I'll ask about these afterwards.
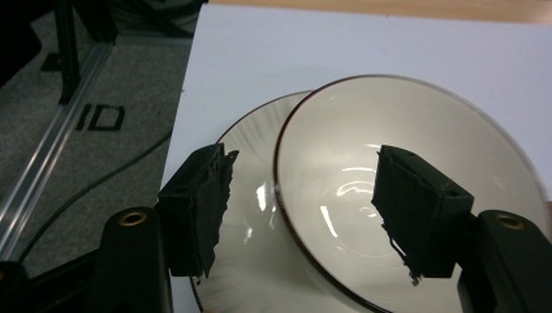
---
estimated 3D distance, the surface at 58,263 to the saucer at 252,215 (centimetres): 81
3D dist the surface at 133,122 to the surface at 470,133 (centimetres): 100
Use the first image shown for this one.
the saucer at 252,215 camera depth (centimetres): 17
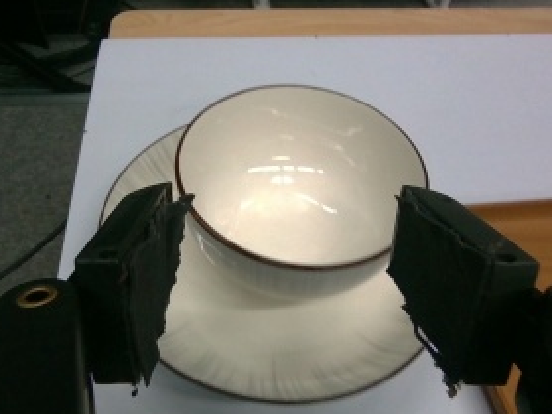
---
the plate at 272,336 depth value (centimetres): 21
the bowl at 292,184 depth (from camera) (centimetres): 27
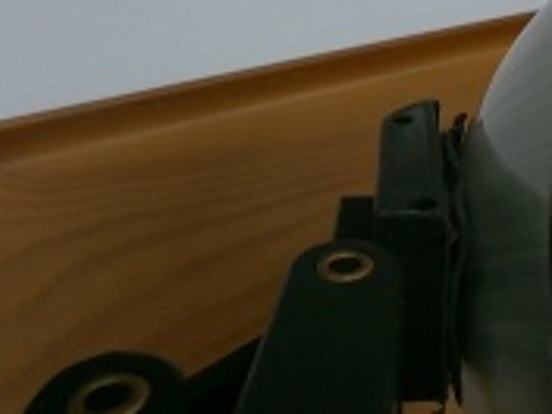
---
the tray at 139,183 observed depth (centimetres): 22
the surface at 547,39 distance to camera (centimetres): 8
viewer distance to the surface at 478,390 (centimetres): 9
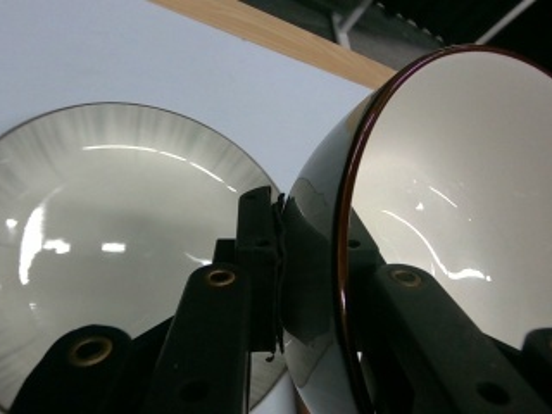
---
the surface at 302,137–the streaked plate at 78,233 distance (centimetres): 21
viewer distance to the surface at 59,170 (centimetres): 19
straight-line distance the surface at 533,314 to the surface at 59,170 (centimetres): 24
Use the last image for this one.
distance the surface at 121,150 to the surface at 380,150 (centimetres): 15
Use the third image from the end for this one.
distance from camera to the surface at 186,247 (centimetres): 24
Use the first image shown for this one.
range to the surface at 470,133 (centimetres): 15
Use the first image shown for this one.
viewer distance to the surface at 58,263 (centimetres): 71
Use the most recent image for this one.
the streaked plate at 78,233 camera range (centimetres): 19
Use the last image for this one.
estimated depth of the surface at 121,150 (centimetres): 22
